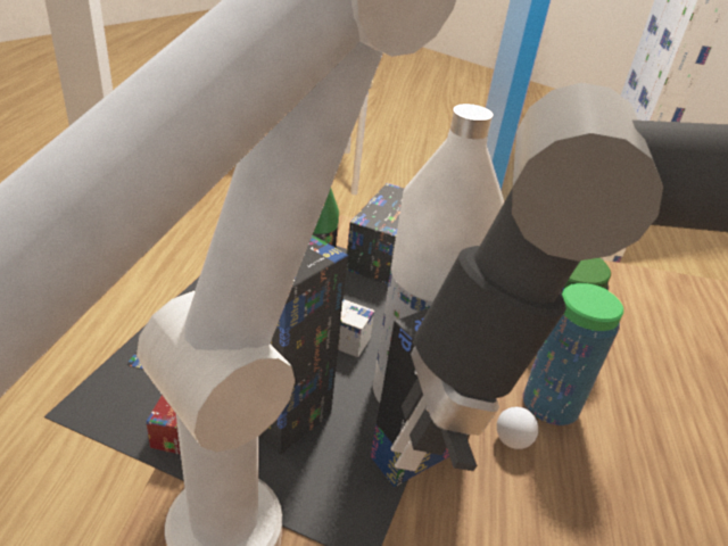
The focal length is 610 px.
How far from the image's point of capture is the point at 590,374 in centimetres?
59.2

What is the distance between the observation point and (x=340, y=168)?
2.626 meters

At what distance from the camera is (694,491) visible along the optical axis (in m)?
0.590

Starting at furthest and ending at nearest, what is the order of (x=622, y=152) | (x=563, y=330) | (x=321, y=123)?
(x=563, y=330), (x=321, y=123), (x=622, y=152)

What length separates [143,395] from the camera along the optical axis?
61.1 centimetres

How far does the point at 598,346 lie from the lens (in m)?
0.568

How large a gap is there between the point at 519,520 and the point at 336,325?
0.780 ft

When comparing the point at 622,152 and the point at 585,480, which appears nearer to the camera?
the point at 622,152

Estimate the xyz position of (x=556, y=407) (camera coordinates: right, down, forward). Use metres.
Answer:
(0.194, 0.136, 0.618)

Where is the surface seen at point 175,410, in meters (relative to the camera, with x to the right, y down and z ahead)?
(-0.112, 0.081, 0.358)

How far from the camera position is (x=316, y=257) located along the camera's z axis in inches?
19.46

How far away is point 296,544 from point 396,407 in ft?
0.459

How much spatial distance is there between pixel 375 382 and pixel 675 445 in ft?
1.032

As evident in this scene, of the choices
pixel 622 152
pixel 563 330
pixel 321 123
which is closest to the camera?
pixel 622 152

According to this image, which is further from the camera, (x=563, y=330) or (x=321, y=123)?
(x=563, y=330)

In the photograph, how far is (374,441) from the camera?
563mm

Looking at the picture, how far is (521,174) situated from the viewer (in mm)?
294

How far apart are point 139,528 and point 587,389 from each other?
0.432 metres

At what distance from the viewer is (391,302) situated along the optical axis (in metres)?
0.566

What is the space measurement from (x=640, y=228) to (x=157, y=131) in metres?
0.224

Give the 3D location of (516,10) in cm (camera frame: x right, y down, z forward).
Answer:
(54.0, -92.6, 216.3)
